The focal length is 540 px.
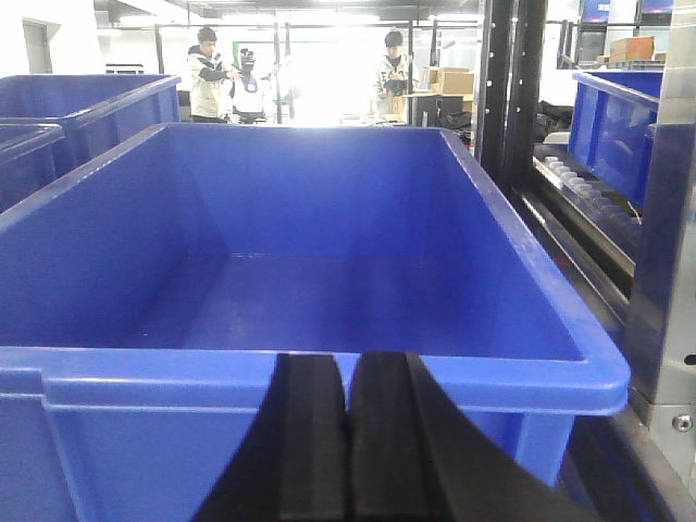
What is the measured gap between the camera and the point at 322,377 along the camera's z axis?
0.324 ft

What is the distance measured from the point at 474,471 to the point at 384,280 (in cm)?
54.5

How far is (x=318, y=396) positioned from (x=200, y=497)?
7.84 inches

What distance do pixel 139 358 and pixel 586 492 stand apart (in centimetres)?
37.1

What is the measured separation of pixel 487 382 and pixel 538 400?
2.2 centimetres

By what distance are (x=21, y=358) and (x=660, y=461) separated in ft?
1.267

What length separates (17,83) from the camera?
1062 mm

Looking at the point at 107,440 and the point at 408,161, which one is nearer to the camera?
the point at 107,440

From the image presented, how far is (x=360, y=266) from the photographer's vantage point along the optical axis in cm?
64.9

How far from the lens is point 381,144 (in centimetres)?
63.6

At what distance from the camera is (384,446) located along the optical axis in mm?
81

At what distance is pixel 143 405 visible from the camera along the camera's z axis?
8.58 inches

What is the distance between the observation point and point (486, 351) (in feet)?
1.249

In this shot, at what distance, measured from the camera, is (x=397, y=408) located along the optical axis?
90 millimetres

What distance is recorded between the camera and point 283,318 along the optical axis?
1.780 feet

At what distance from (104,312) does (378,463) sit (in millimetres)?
438

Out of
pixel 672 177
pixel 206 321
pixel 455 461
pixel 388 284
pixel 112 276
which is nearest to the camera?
pixel 455 461

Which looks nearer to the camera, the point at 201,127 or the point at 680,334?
the point at 680,334

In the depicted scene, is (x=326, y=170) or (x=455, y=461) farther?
(x=326, y=170)

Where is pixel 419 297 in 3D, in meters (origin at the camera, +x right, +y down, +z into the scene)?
(0.078, 0.059, 0.582)

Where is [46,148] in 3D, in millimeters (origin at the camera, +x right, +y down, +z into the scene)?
(-330, -103, 596)

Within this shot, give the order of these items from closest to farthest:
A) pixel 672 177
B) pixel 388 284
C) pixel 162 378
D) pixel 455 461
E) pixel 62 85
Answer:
pixel 455 461 → pixel 162 378 → pixel 672 177 → pixel 388 284 → pixel 62 85

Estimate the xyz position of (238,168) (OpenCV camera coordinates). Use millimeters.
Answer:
(-130, -89, 645)
